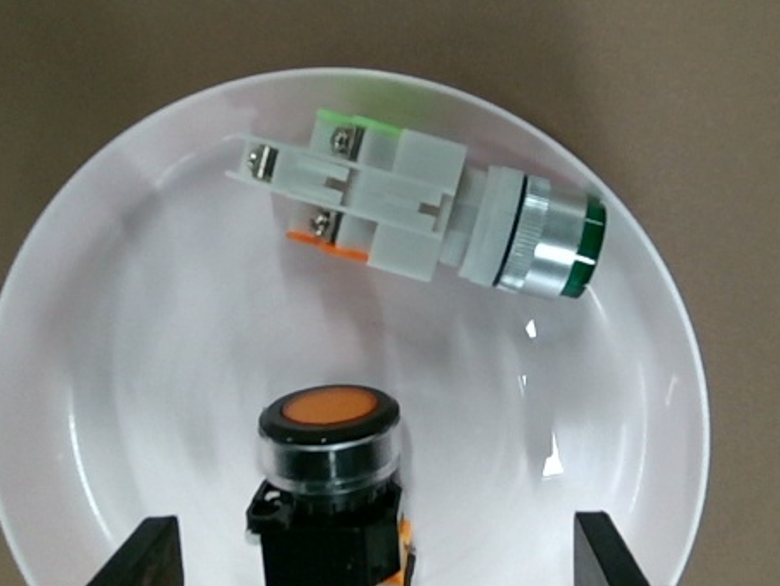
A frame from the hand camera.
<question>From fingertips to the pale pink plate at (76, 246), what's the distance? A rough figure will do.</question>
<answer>4 inches.</answer>
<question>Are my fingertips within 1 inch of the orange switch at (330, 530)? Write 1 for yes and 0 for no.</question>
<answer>1</answer>
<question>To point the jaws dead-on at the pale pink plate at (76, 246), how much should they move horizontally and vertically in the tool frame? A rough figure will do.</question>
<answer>Left 3 inches / up 3 inches.</answer>
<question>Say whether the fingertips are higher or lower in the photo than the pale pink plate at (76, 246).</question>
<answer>Lower.</answer>
